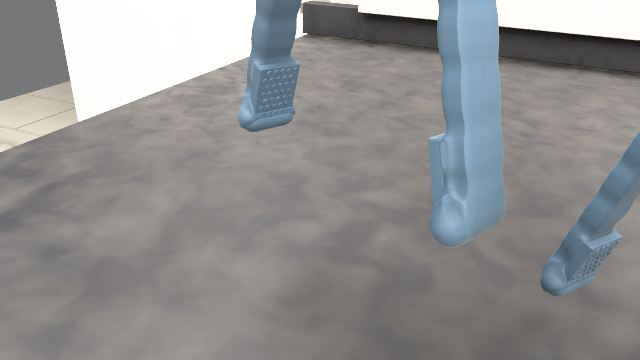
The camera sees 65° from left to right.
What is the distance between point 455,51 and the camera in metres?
0.163

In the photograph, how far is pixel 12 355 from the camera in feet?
0.830

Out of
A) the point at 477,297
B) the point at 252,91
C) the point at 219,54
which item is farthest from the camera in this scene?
the point at 219,54

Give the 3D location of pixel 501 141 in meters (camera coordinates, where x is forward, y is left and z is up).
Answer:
(0.182, -0.066, 0.014)

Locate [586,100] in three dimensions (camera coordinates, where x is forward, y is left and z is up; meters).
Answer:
(0.695, -0.369, 0.110)

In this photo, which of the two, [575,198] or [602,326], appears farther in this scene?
[575,198]

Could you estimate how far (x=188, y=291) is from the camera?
0.302 metres

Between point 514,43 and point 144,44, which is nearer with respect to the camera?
point 514,43

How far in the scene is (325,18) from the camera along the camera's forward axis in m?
1.001

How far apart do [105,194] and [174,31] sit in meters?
1.728

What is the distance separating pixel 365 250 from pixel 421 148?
201 mm

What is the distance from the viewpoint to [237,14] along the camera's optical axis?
184.0 cm

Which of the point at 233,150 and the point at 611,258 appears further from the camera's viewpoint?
the point at 233,150

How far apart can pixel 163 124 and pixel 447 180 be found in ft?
1.424

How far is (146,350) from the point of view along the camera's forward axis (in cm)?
25.9

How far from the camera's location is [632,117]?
0.636m

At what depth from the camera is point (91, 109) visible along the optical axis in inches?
91.61

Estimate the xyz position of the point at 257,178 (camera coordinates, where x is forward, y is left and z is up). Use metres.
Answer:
(0.441, 0.055, 0.001)

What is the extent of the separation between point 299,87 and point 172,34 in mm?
1473

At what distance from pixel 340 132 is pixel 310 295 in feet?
0.904

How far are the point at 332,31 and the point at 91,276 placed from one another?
31.45 inches

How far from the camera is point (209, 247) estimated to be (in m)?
0.344

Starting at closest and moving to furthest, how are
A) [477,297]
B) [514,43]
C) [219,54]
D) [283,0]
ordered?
[283,0], [477,297], [514,43], [219,54]
